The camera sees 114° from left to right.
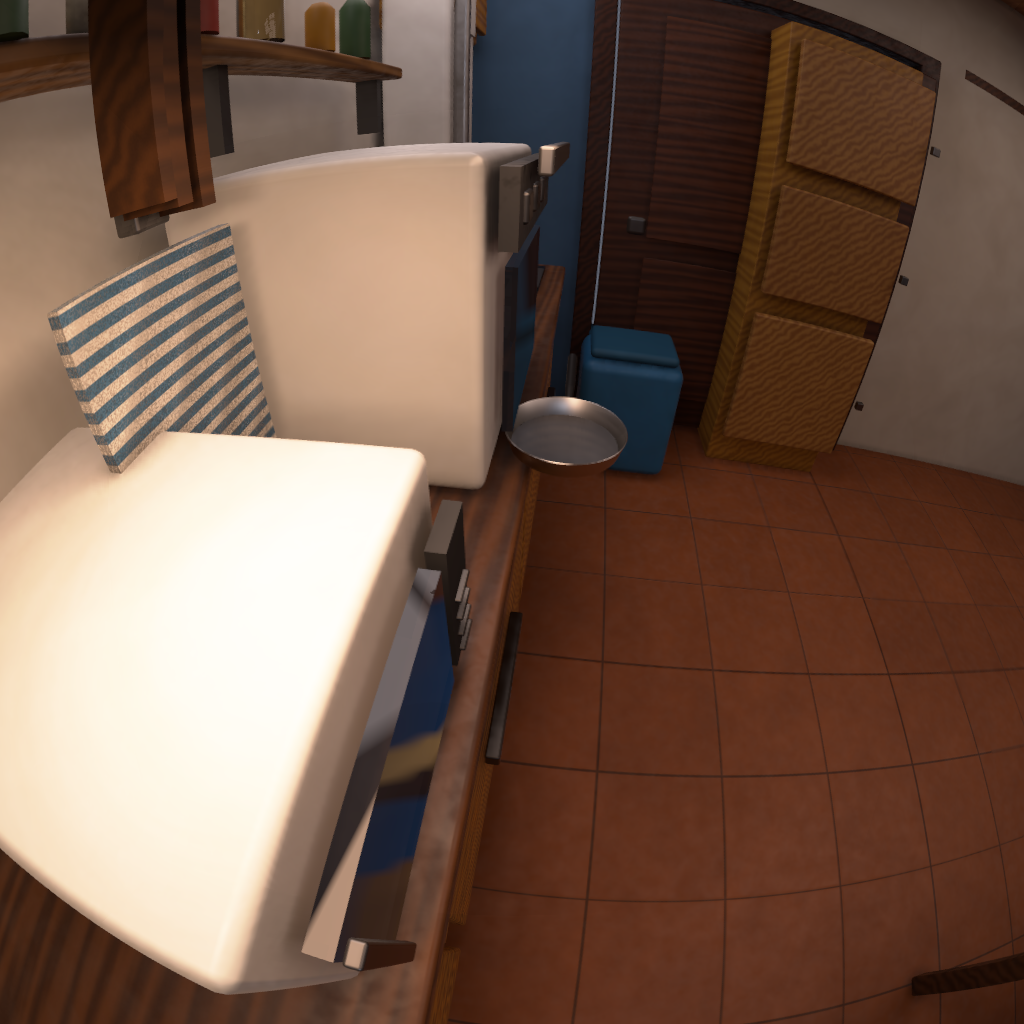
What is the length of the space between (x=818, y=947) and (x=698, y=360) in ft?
8.485

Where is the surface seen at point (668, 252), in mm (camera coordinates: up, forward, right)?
(1234, 2153, 744)

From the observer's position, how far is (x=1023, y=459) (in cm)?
249.9

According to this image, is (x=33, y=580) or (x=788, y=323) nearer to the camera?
(x=33, y=580)

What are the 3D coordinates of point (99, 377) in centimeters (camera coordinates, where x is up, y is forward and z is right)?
(13.4, 38.4, -41.1)

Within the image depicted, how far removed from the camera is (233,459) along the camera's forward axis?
0.456m

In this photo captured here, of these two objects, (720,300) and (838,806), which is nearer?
(838,806)

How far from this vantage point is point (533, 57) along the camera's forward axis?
168.7cm

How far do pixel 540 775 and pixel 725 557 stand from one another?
1.220m

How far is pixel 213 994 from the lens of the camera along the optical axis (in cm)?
29.6

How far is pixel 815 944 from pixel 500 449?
5.341 ft

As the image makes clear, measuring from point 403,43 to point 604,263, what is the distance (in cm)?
137.3

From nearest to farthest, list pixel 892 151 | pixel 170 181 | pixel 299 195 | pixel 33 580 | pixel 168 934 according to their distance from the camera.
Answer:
pixel 168 934 < pixel 33 580 < pixel 170 181 < pixel 299 195 < pixel 892 151

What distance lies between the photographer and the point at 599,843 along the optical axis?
1224mm

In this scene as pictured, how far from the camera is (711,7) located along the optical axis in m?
1.308

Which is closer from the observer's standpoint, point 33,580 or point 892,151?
point 33,580

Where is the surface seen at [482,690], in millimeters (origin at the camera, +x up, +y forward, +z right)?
(-222, 612, -37)

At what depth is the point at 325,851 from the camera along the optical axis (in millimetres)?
282

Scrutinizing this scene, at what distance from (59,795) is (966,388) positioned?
3963 millimetres

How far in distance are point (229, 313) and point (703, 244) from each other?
2207mm

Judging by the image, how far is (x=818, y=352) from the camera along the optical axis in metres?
2.032

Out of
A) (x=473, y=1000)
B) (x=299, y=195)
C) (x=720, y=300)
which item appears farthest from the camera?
(x=720, y=300)

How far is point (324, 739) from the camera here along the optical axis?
0.935ft
